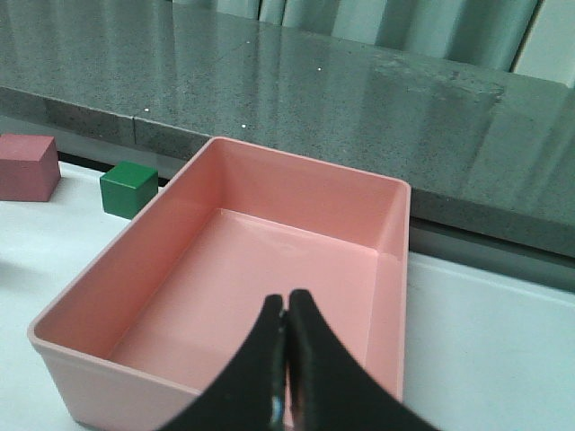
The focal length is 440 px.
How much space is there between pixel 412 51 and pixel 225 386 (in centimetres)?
113.8

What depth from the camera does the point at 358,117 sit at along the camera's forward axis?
67.1cm

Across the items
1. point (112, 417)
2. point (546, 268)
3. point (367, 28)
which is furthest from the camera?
point (367, 28)

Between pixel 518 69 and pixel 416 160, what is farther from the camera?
pixel 518 69

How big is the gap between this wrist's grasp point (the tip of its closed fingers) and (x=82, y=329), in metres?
0.273

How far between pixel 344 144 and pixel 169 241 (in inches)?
10.45

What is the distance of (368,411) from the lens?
6.4 centimetres

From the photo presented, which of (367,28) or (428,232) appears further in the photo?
(367,28)

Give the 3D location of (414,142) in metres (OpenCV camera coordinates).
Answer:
(0.183, -0.088, 0.624)

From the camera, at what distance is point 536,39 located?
0.983 m

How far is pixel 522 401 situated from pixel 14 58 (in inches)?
30.40

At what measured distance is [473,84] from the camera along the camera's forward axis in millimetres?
902

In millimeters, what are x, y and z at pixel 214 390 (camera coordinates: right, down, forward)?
(-11, 30, 72)

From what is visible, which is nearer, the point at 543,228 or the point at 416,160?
the point at 543,228

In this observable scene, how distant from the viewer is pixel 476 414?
0.389 metres

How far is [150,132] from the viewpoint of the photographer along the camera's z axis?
0.561 metres

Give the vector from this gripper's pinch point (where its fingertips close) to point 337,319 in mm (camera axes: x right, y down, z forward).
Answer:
(51, 84, 334)

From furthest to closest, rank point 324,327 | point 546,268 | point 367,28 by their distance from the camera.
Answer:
point 367,28, point 546,268, point 324,327

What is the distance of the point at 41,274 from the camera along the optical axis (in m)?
0.455

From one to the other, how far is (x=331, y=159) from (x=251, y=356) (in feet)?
1.554

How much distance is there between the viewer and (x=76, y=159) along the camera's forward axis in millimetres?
626

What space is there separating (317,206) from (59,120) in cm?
35.6

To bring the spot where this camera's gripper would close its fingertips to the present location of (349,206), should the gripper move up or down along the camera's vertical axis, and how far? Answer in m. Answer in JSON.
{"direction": "up", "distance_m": 0.030}

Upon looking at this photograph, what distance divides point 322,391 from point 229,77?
2.311 feet

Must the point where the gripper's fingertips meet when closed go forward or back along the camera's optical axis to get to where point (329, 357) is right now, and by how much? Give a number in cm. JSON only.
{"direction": "back", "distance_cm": 3.6}

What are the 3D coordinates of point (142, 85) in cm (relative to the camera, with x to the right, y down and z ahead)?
(-20.6, -17.3, 64.4)

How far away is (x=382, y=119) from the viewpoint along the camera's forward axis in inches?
26.52
